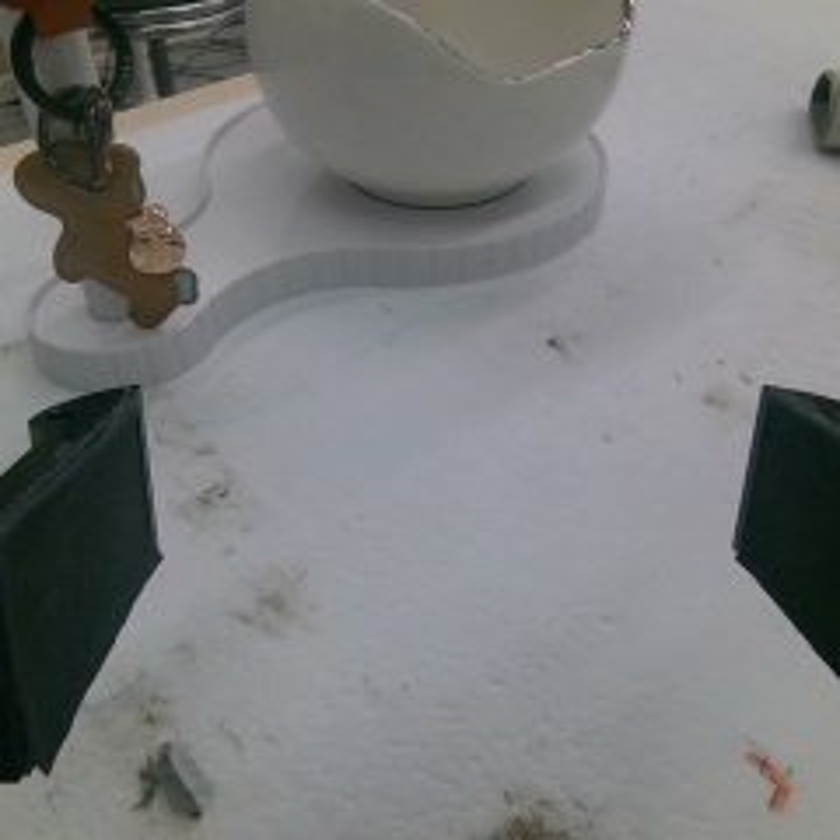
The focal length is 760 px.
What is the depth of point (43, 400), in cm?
22.7
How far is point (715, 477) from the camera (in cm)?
20.4
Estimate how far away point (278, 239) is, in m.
0.270
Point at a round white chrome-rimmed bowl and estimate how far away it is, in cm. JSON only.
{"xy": [432, 96], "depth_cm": 23.2}
